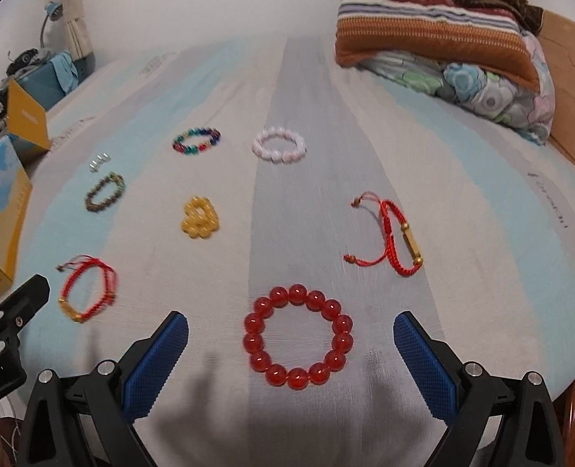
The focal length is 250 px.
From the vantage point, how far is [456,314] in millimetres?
166

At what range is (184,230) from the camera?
216 millimetres

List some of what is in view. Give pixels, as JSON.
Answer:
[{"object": "red bead bracelet", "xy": [298, 336]}]

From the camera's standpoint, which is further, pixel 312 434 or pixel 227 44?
pixel 227 44

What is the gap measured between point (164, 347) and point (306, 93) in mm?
529

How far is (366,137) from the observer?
13.36 inches

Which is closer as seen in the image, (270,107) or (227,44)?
(270,107)

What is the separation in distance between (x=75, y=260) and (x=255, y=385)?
21.3 cm

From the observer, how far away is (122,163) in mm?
296

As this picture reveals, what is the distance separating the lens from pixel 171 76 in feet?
2.122

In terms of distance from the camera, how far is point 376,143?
0.330 metres

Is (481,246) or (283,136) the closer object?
(481,246)

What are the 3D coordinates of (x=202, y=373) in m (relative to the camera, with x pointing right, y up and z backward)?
(-0.057, -0.091, -0.142)

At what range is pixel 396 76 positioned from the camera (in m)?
0.643

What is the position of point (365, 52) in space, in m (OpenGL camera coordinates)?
(0.244, 0.588, -0.639)

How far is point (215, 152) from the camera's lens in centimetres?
30.0

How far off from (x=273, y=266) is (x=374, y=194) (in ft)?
0.443

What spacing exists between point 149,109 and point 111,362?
1.824 ft
